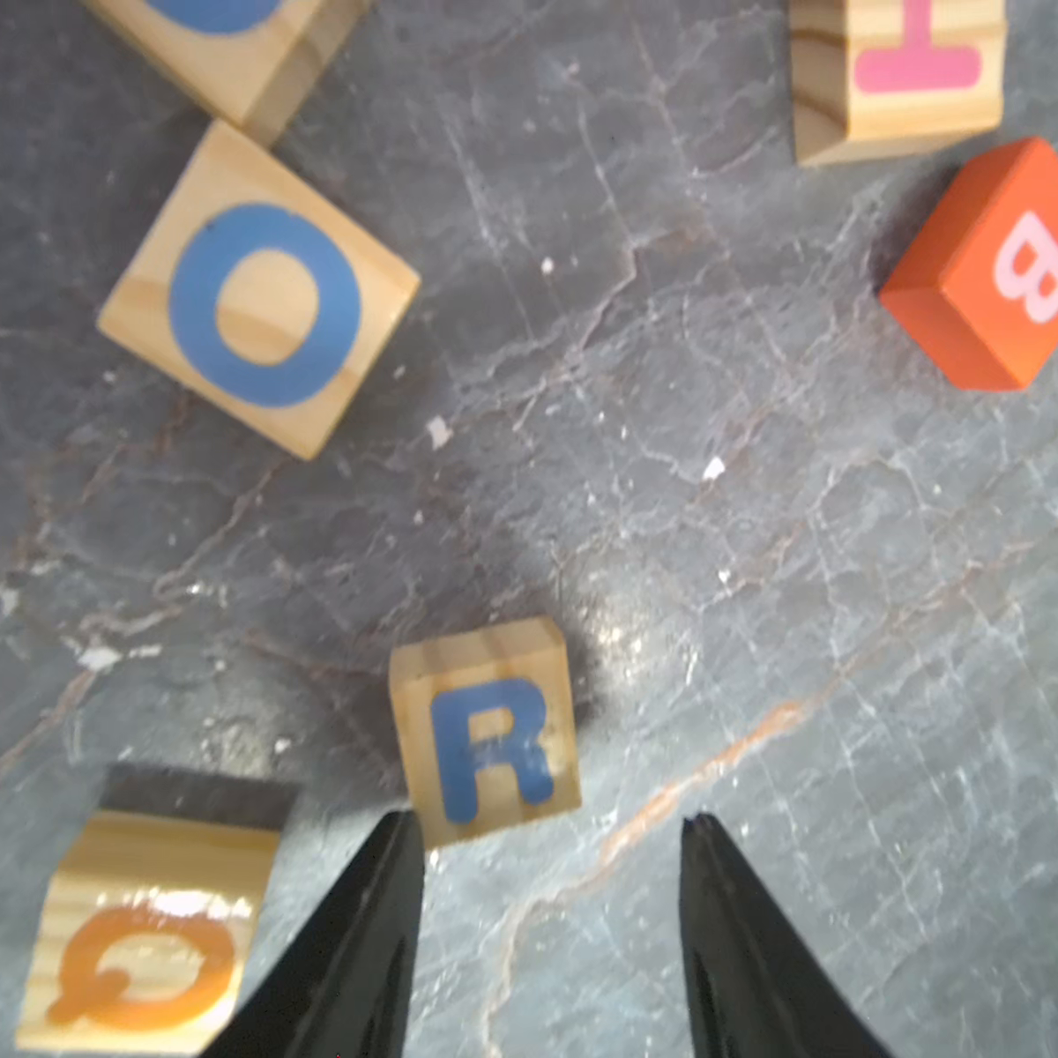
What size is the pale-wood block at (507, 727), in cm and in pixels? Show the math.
True size ≈ 2.8 cm
Edge pixels: (401, 750), (572, 714)
Size in pixels = sqrt((572 - 401)^2 + (750 - 714)^2) = 175 px
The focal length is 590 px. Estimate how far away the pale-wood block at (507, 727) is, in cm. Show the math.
Depth = focal length * true size / size in pixels = 590 * 2.8 / 175 = 9.4 cm
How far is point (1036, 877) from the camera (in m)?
0.16
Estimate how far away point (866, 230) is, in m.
0.11
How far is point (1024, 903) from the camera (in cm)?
16.3
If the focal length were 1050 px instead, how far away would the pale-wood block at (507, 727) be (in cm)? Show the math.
Depth = focal length * true size / size in pixels = 1050 * 2.8 / 175 = 16.8 cm
